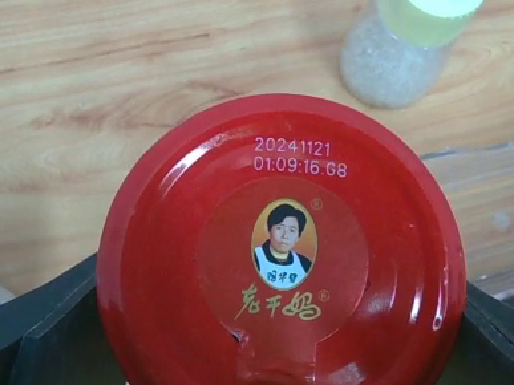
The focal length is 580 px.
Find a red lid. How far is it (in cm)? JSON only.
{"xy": [283, 260], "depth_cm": 9.9}
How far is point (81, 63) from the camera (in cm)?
36.2
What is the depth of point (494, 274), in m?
0.350
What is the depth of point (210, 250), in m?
0.100
